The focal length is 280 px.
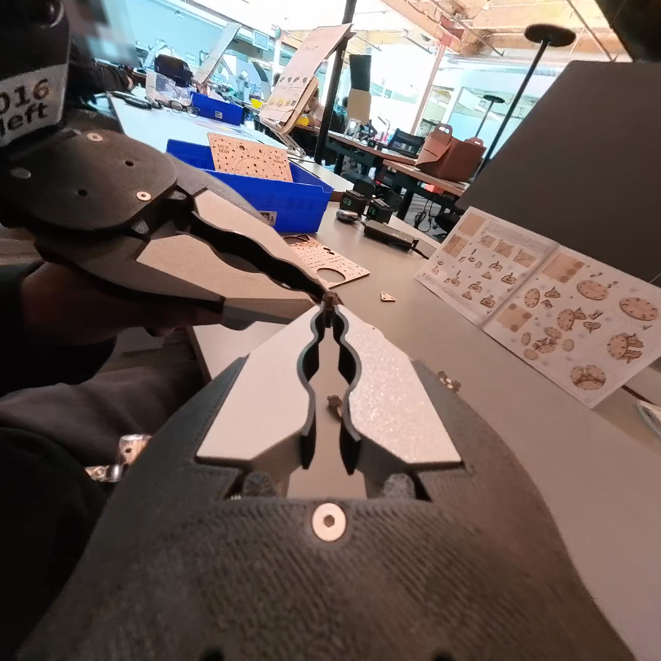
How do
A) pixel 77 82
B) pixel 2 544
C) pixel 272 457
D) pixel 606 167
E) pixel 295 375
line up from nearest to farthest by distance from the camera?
pixel 272 457, pixel 295 375, pixel 2 544, pixel 606 167, pixel 77 82

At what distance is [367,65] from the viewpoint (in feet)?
7.586

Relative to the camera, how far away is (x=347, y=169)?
11.626 feet

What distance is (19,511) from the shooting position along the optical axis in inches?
6.50

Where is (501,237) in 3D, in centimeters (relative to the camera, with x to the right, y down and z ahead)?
(30.1, -16.4, 48.9)

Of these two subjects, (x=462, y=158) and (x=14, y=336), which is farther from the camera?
(x=462, y=158)

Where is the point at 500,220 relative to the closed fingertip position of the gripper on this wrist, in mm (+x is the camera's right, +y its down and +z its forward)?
(303, -183, 343)

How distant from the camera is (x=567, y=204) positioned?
1.457ft

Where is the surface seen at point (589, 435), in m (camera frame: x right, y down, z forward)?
(0.321, 0.130, 0.343)

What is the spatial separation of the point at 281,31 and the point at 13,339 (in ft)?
22.156

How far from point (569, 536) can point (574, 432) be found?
15.0 centimetres

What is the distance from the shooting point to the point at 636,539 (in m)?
0.248

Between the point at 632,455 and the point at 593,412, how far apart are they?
0.199ft

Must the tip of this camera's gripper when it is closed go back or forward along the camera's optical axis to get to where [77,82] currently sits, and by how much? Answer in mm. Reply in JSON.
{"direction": "forward", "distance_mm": 1358}

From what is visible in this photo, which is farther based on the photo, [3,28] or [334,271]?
[334,271]

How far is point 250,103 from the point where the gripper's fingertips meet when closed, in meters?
5.368

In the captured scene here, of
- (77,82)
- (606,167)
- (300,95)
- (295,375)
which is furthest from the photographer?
(77,82)

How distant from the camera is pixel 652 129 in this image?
0.396 m

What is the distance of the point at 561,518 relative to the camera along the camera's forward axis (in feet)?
0.807

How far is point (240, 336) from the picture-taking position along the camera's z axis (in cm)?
32.3

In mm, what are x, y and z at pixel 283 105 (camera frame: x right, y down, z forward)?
(-202, -959, 1184)

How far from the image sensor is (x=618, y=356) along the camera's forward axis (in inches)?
14.65

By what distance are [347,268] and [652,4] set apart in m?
5.425

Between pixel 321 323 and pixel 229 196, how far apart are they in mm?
103

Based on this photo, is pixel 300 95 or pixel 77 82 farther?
pixel 77 82

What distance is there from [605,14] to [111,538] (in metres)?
5.559

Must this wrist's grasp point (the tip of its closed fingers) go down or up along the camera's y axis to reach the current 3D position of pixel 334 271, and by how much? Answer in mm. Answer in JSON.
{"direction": "up", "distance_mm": 97}
